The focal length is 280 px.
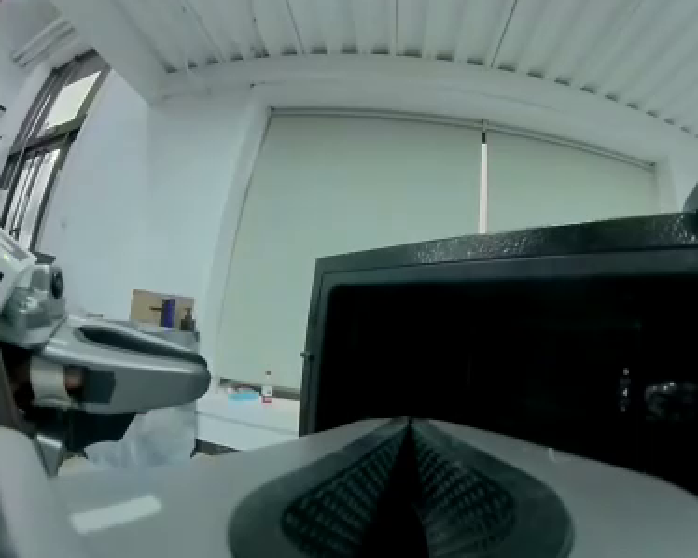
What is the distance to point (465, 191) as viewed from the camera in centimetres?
180.8

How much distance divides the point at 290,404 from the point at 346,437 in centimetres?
188.0

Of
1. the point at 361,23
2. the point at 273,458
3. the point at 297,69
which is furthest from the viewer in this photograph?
the point at 297,69

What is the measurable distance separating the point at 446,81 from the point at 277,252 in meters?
1.675

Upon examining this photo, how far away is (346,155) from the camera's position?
1962 mm

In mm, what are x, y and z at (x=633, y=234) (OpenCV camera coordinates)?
(147, -25, 100)

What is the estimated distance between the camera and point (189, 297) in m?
1.789

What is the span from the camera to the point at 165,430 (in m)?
1.422

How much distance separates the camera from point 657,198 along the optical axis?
153.0 cm

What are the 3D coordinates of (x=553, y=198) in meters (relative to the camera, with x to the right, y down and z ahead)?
(1.493, -0.618, 1.701)

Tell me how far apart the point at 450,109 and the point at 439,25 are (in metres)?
0.609

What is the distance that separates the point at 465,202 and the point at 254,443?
2.101 meters

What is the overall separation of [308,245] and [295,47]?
4.906 feet

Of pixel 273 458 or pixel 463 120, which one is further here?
pixel 463 120

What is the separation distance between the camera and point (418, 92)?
1.764 meters

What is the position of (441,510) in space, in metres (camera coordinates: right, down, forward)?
(0.028, 0.081, 0.077)

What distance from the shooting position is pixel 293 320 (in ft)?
6.027

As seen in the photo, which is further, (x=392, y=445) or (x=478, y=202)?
(x=478, y=202)

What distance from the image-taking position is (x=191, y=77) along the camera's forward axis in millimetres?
1994

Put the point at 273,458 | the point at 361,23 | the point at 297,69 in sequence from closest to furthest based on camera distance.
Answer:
the point at 273,458 < the point at 361,23 < the point at 297,69

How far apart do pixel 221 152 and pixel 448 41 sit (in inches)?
69.47

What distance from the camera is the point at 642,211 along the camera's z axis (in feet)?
5.086

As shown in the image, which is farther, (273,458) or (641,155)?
(641,155)
